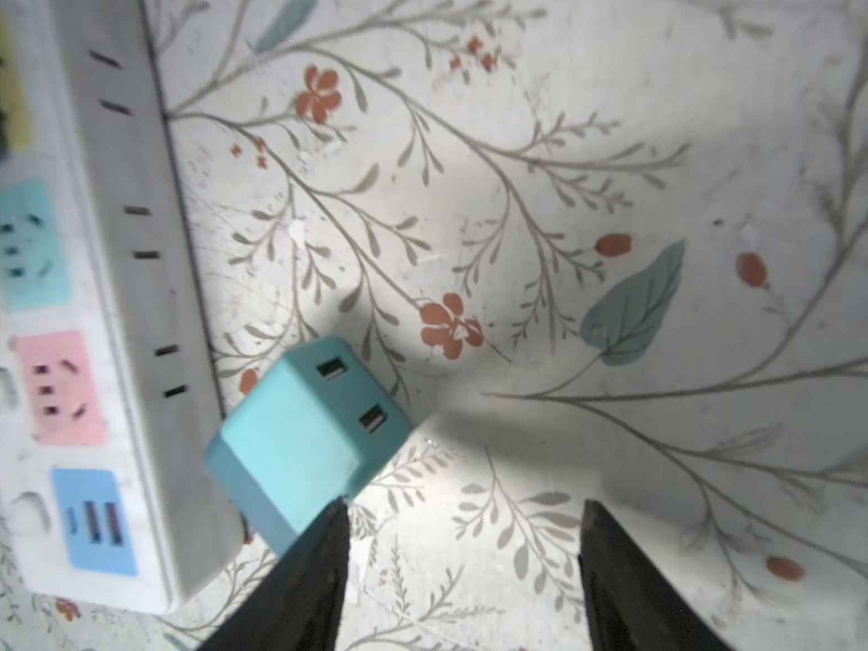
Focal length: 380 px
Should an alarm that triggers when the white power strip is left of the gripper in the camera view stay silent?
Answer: no
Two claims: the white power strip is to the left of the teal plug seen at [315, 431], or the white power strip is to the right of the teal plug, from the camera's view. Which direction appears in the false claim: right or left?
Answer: right
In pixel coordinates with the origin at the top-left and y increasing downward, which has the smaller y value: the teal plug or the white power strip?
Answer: the white power strip
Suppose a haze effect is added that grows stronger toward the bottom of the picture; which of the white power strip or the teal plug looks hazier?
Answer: the teal plug
